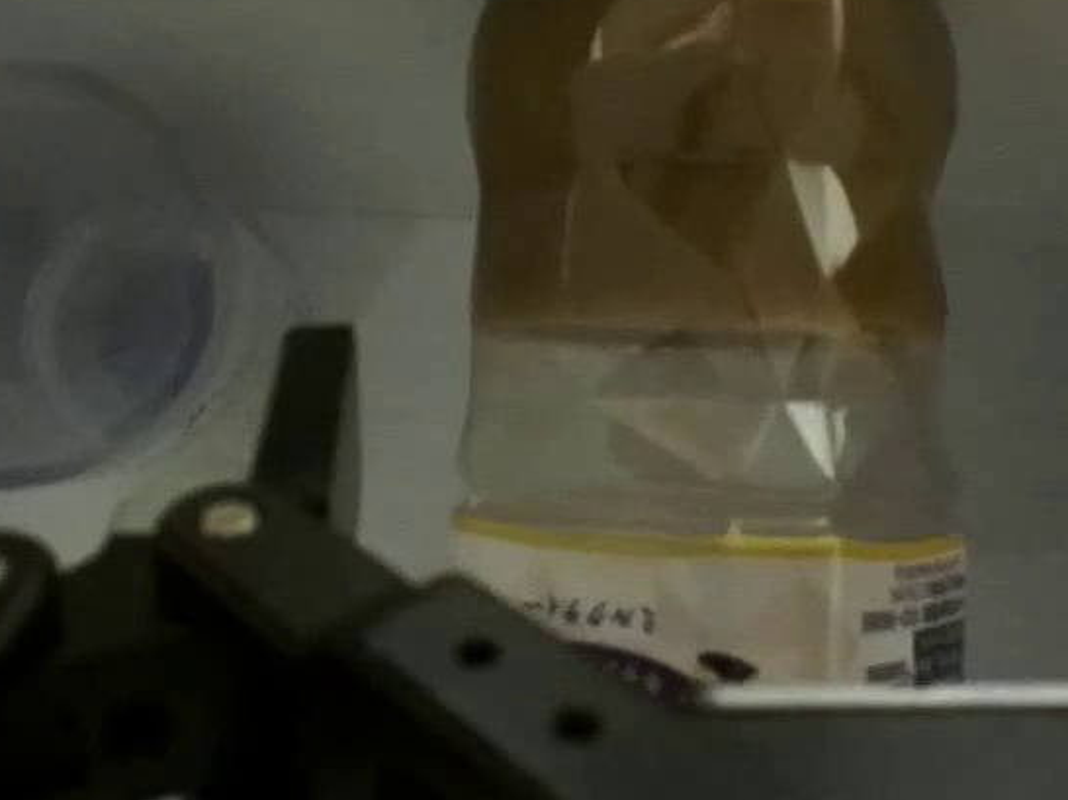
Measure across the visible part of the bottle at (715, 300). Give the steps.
True size ~ 6.3 cm
Edge pixels: (472, 305), (943, 297)
Size in pixels = sqrt((943 - 472)**2 + (305 - 297)**2) = 471 px
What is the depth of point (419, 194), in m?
0.390
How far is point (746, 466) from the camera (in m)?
0.170
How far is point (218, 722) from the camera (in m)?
0.116
